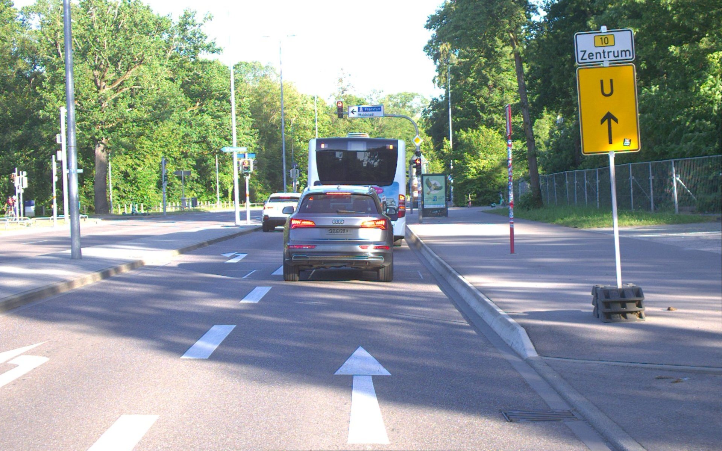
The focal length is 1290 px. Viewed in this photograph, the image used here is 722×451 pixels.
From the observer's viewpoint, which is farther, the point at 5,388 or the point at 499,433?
the point at 5,388

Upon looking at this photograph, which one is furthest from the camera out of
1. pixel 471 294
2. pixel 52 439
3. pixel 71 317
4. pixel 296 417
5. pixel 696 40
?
pixel 696 40

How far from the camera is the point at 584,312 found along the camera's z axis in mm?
14355

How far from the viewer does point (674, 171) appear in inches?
1919

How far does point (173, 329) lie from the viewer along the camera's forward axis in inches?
558

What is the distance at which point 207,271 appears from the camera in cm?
2377

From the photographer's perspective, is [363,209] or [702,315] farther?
[363,209]

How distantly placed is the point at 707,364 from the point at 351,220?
36.1 feet

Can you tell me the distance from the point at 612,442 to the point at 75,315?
9200 mm

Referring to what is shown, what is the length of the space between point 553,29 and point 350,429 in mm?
59691

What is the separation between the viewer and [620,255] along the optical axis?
79.7 feet

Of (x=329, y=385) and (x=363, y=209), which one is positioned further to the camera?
(x=363, y=209)

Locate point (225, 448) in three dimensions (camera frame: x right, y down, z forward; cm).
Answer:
(-81, 137, 777)

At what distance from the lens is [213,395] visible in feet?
31.7

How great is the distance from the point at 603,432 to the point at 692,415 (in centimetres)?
73

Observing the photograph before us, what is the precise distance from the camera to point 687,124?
45.0 meters

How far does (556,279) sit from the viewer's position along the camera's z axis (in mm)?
19197

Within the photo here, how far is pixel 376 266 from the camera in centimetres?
2168

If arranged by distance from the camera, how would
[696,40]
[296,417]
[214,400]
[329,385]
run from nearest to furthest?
[296,417] < [214,400] < [329,385] < [696,40]

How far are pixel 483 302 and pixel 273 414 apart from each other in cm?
872

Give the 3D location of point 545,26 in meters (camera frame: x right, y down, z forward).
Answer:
(9.40, -9.77, 65.01)

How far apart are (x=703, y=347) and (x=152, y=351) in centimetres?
510

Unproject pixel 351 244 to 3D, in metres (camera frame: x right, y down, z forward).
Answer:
(-0.12, 0.39, 20.99)
